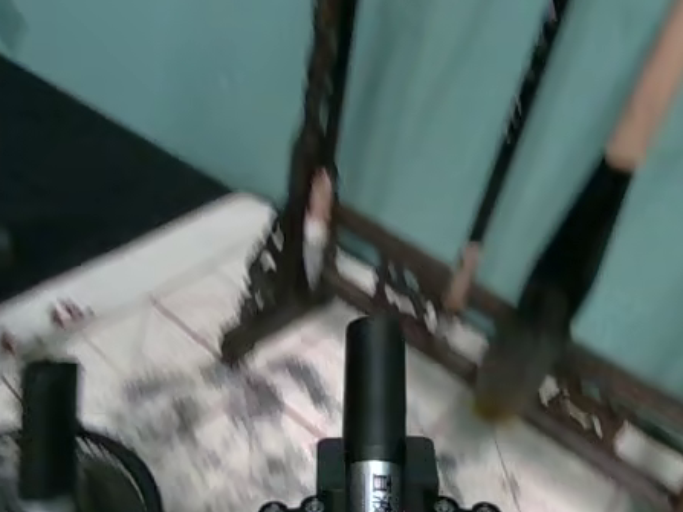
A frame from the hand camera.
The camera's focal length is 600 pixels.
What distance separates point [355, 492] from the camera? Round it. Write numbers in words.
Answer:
Fifteen centimetres
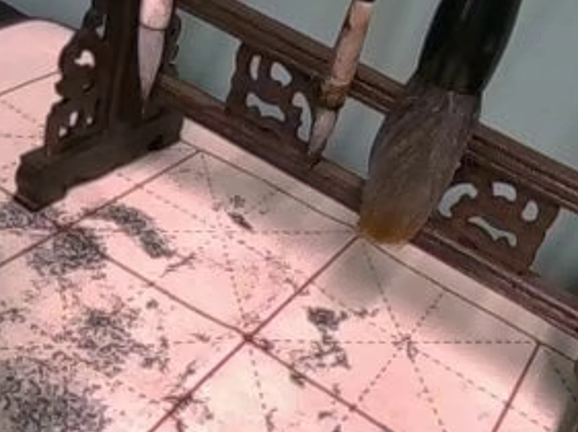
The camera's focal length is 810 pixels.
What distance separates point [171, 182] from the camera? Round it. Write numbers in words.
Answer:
Forty centimetres
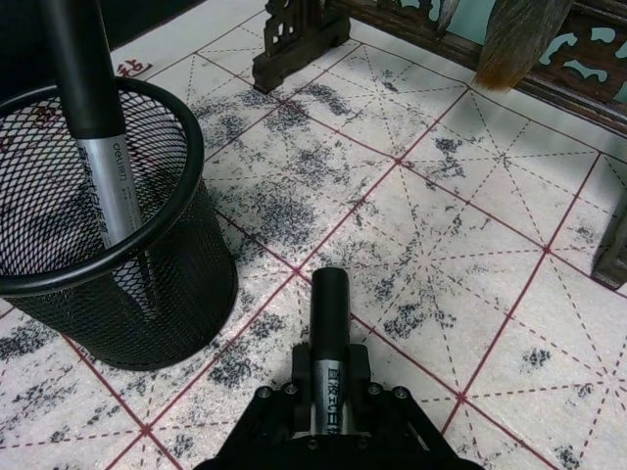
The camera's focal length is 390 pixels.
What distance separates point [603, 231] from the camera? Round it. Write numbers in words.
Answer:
Twenty-two centimetres
